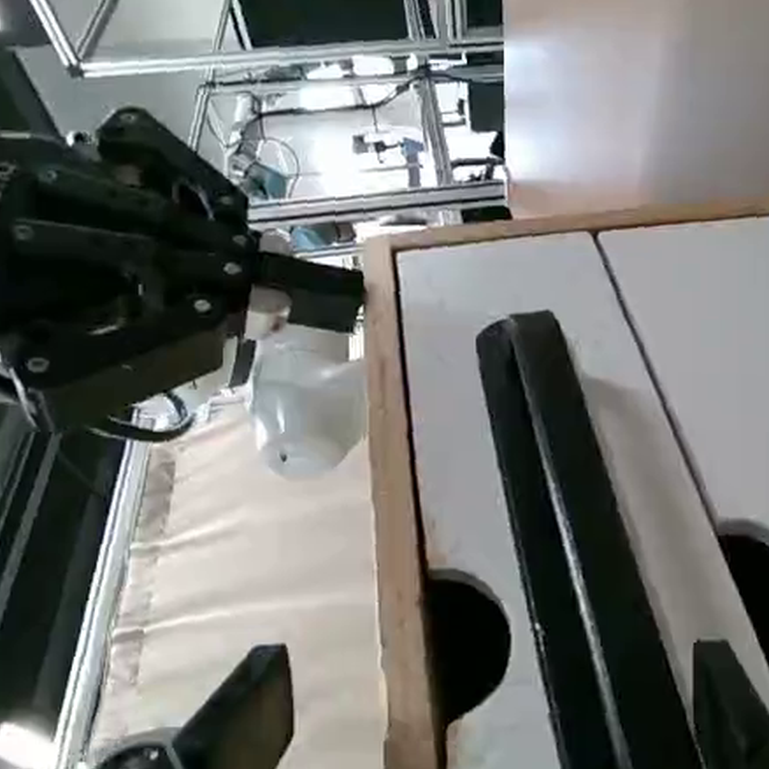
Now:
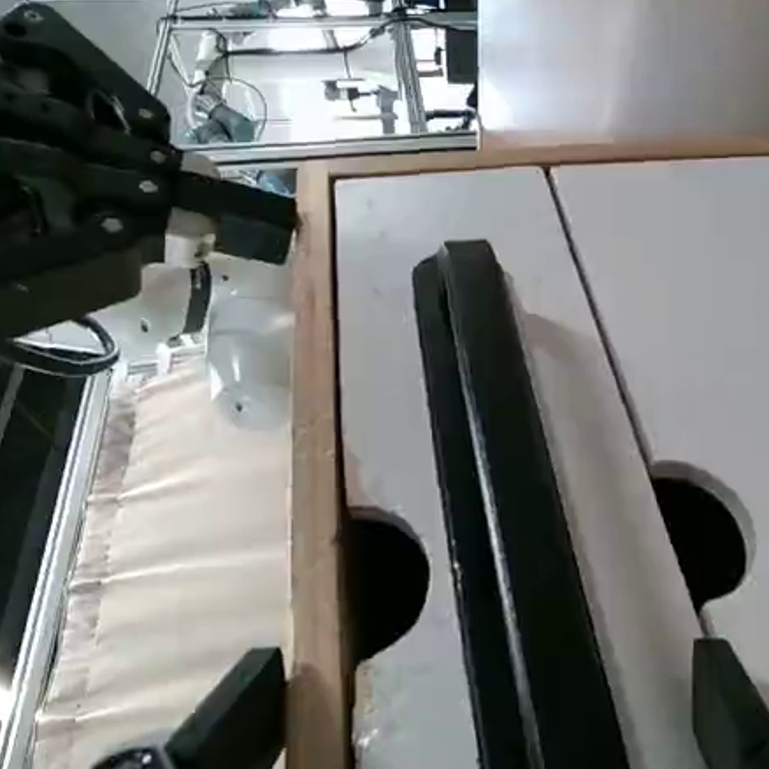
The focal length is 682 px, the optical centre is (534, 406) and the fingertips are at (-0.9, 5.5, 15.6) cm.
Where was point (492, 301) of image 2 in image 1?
[561, 370]
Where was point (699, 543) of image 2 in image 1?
[768, 599]
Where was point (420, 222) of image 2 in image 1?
[478, 289]
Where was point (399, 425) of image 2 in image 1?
[472, 489]
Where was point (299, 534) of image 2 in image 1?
[384, 596]
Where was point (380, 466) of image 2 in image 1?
[457, 529]
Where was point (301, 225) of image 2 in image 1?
[367, 296]
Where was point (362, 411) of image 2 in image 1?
[436, 475]
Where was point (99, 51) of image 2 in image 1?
[184, 144]
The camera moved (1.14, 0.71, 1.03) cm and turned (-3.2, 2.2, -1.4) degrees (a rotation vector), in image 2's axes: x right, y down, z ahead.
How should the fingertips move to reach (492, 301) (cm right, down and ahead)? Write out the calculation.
In image 1: (561, 370)
Lens distortion: small
Without the rotation = (561, 370) rotated by (3.2, -2.2, 1.4) degrees = (536, 332)
Parallax in x = 536 - 492 = 44 px
Pixels from centre = 536 - 534 = 2 px
Depth = (focal length · move right - pixels from centre · move ahead) / parallax = (682 · 1.14 - 2 · 1.03) / 44 = (777.48 - 2.06) / 44 = 775.42 / 44 = 17.6 cm
Right of the camera = (x - centre x) · depth / focal length = (492 - 534) · 17.6 / 682 = -1.1 cm
Down from the camera = (y - centre y) · depth / focal length = (301 - 406) · 17.6 / 682 = -2.7 cm
Offset = (right, down, depth) - fingertips = (-1.1, -2.7, 17.6) - (-0.9, 5.5, 15.6) = (-0.2, -8.2, 2.0) cm
Would the fingertips close on that exact spot? no
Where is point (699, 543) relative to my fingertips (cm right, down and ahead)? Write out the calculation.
In image 1: (768, 599)
Lens distortion: small
Without the rotation = (768, 599) rotated by (3.2, -2.2, 1.4) degrees = (732, 562)
Parallax in x = 732 - 699 = 33 px
Pixels from centre = 732 - 534 = 198 px
Depth = (focal length · move right - pixels from centre · move ahead) / parallax = (682 · 1.14 - 198 · 1.03) / 33 = (777.48 - 203.94) / 33 = 573.54 / 33 = 17.4 cm
Right of the camera = (x - centre x) · depth / focal length = (699 - 534) · 17.4 / 682 = 4.2 cm
Down from the camera = (y - centre y) · depth / focal length = (543 - 406) · 17.4 / 682 = 3.5 cm
Offset = (right, down, depth) - fingertips = (4.2, 3.5, 17.4) - (-0.9, 5.5, 15.6) = (5.1, -2.0, 1.8) cm
Would the fingertips close on that exact spot? no
